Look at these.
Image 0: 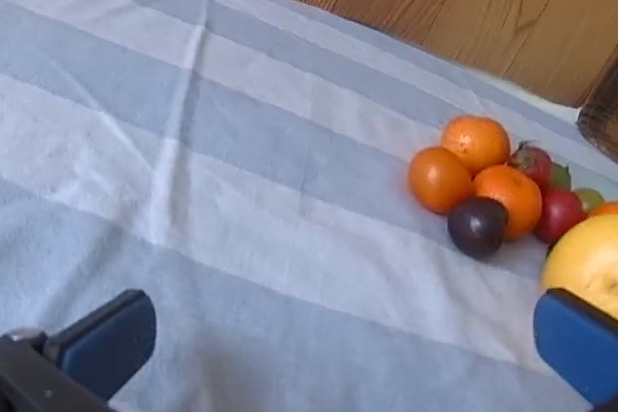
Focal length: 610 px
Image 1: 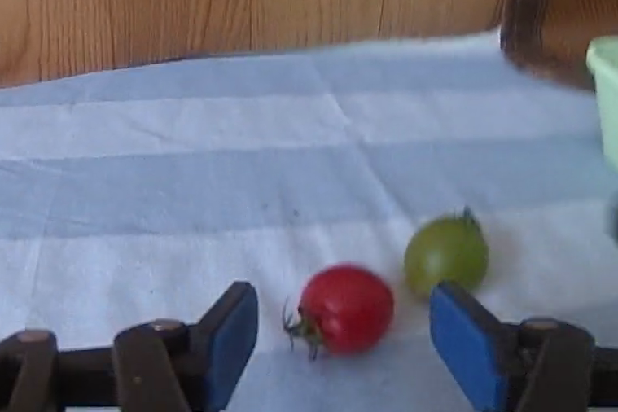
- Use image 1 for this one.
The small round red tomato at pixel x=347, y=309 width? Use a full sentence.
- A grasp on the small round red tomato at pixel x=347, y=309 requires a jaw opening of about 1.0 inches.
